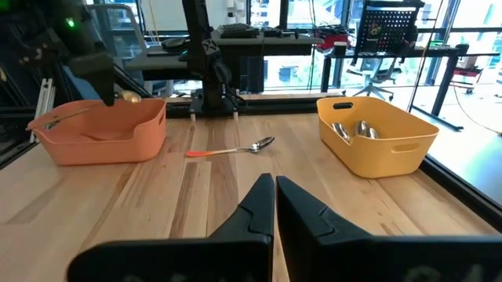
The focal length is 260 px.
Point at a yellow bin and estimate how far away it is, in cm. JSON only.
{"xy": [389, 156], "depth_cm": 38.6}
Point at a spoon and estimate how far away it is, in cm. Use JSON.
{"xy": [260, 144], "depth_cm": 50.4}
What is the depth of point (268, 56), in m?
1.035
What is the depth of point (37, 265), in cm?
27.1
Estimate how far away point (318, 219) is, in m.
0.066
